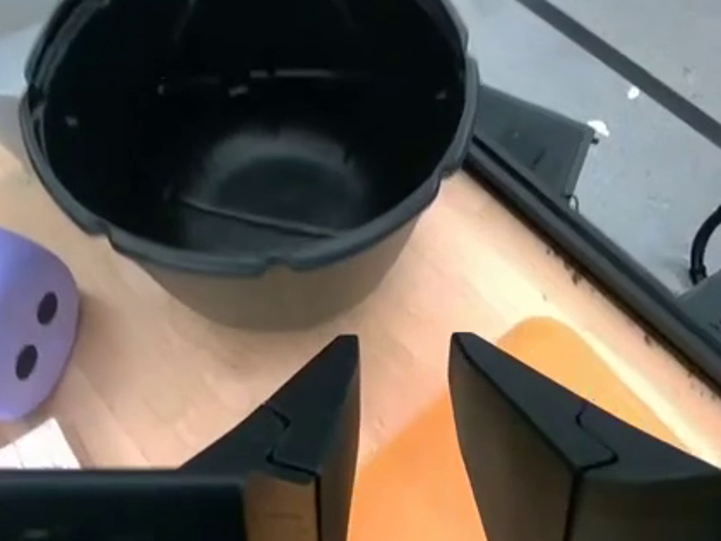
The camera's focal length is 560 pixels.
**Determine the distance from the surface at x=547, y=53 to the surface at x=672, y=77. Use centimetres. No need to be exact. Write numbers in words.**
Thirty-seven centimetres

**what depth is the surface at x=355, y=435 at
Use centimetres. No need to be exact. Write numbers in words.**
Nine centimetres

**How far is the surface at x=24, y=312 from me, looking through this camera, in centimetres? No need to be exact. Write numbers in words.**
Twenty-five centimetres

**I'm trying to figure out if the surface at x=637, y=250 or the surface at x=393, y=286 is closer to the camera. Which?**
The surface at x=393, y=286

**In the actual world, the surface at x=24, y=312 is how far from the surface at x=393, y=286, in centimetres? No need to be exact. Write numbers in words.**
Nineteen centimetres

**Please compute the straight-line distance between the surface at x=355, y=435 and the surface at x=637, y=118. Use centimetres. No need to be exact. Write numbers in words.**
One hundred seventy centimetres

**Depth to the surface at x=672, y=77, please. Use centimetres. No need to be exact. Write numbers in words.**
One hundred sixty-one centimetres

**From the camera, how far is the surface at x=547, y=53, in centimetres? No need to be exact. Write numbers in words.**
One hundred sixty-two centimetres

